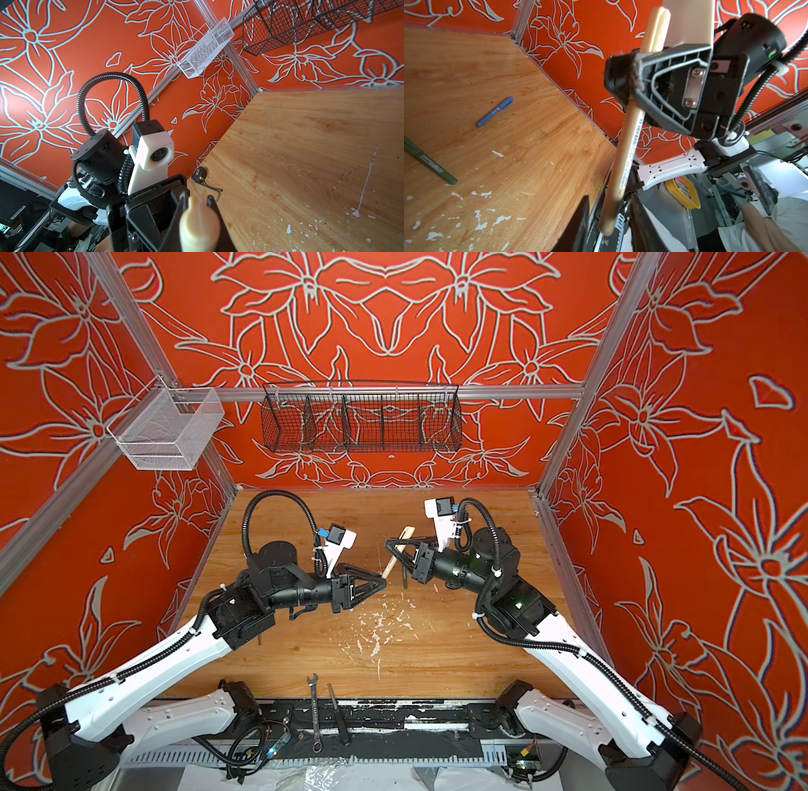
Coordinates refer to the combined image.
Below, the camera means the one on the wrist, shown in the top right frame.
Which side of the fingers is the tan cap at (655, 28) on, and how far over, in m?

Something like 0.027 m to the right.

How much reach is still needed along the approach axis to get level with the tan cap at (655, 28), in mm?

31 mm or so.

